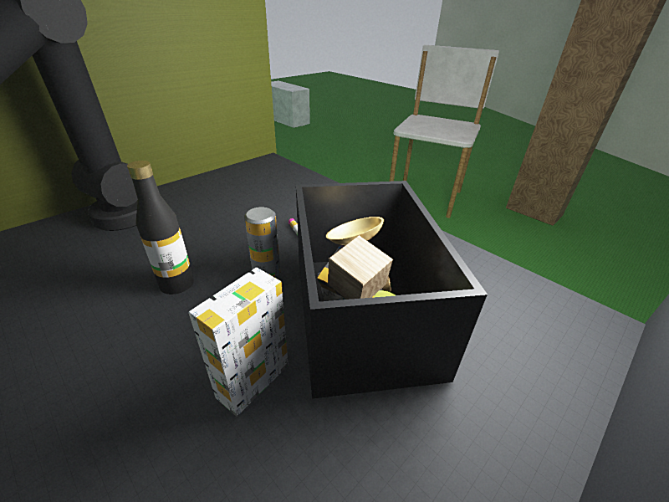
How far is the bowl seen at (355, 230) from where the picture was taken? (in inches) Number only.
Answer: 23.2
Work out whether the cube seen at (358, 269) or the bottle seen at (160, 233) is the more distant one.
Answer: bottle
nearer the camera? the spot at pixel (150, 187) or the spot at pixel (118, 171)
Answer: spot at pixel (150, 187)
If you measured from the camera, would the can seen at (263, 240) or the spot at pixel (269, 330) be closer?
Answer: spot at pixel (269, 330)
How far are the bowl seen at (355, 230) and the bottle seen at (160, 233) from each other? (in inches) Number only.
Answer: 12.4
